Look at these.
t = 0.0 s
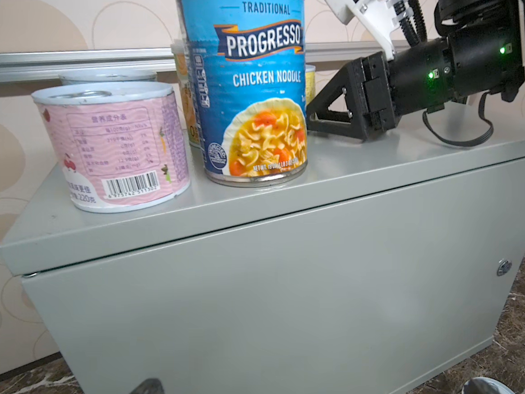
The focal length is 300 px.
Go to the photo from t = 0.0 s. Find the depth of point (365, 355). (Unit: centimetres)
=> Roughly 33.3 cm.
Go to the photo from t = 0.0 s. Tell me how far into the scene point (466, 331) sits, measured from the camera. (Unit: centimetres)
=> Roughly 40.1 cm.
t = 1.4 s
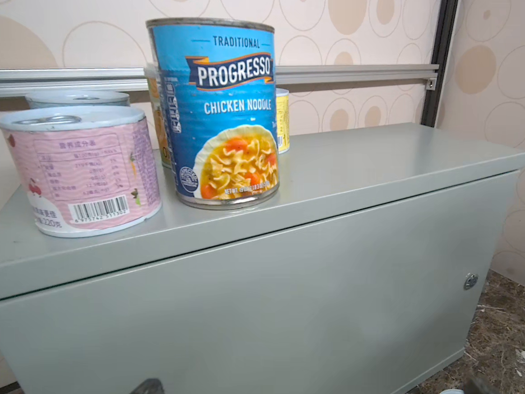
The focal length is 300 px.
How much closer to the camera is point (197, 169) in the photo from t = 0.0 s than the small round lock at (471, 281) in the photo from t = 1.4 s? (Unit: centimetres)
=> 13.1 cm.
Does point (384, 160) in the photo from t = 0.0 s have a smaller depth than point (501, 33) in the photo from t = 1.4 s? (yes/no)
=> Yes.
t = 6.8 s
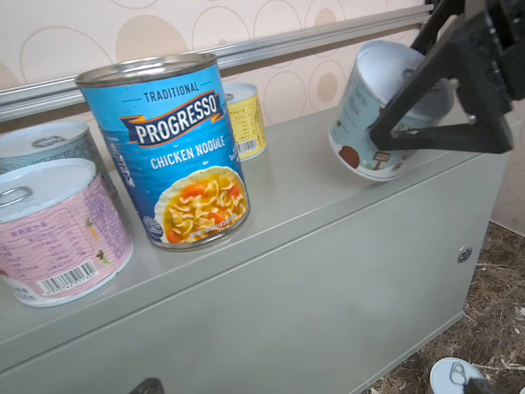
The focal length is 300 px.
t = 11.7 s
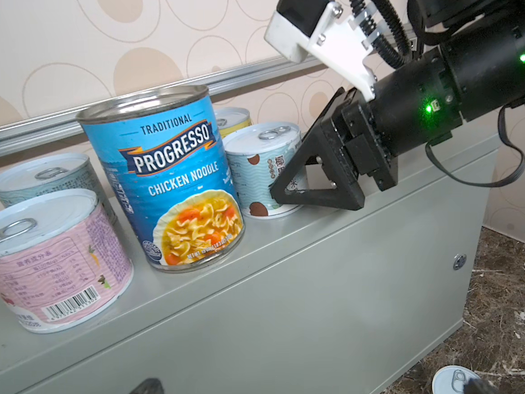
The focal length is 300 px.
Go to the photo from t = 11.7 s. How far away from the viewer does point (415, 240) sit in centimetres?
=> Roughly 33.9 cm.
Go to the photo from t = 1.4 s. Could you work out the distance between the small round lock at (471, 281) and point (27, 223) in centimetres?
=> Roughly 49.8 cm.
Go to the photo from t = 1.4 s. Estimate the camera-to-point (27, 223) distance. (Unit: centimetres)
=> Roughly 22.7 cm.
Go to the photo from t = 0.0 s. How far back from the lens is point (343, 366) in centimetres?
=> Roughly 32.7 cm.
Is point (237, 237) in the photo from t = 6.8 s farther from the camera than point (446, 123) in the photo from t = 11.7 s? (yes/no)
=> Yes.
